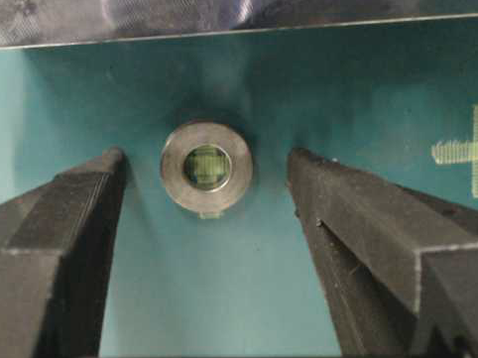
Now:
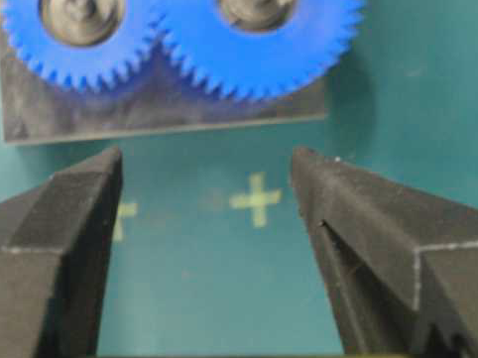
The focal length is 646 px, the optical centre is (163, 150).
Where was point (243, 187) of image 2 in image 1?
[459, 124]
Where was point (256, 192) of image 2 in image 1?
out of view
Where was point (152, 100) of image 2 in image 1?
out of view
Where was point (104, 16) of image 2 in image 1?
out of view
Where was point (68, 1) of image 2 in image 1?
out of view
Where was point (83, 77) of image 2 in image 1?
out of view
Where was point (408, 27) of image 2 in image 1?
out of view
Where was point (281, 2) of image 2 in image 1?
out of view
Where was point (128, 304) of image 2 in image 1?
[228, 321]
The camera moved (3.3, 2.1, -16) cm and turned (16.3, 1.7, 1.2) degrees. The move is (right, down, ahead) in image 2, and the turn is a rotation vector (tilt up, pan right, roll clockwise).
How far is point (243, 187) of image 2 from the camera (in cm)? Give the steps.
Same point in image 1: (459, 124)
Lens distortion: small
With the camera's turn undone = (459, 124) rotated by (-16.3, -1.7, -1.2) degrees = (445, 304)
Parallax in x = 445 - 243 = 202 px
Pixels from centre = 445 - 163 = 282 px
Depth = (focal length × move right - pixels from centre × move ahead) / parallax = (646 × 3.3 - 282 × (-16)) / 202 = (2131.8 - (-4512)) / 202 = 6643.8 / 202 = 32.9 cm
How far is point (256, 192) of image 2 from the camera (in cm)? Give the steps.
Same point in image 1: out of view, so can't triangulate
Depth by eye ≈ 32.8 cm
